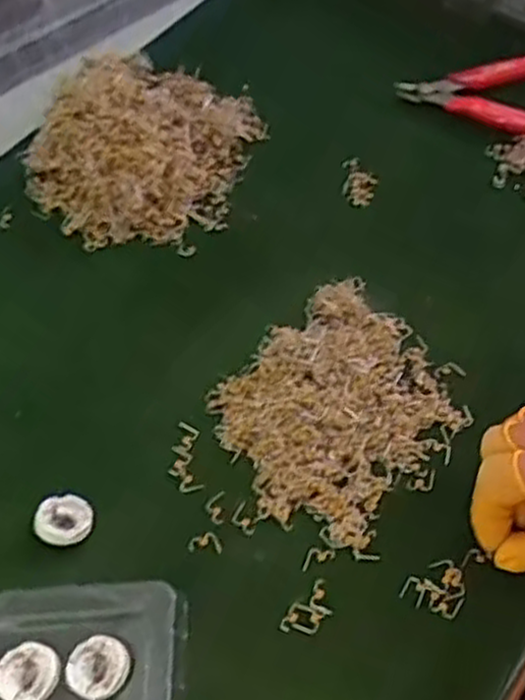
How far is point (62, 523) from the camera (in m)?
0.346
